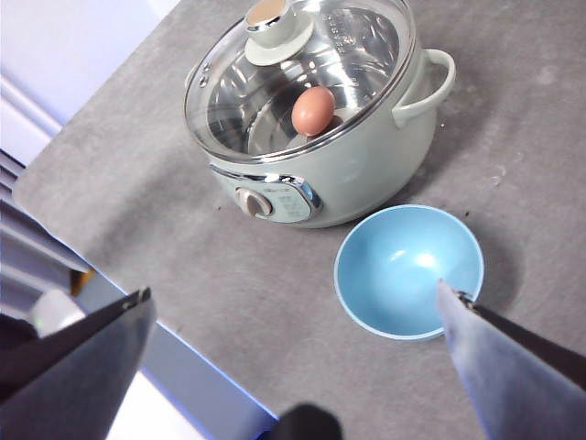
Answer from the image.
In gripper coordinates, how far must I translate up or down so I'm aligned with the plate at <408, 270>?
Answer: Down 0.111 metres
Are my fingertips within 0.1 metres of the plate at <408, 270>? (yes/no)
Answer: No
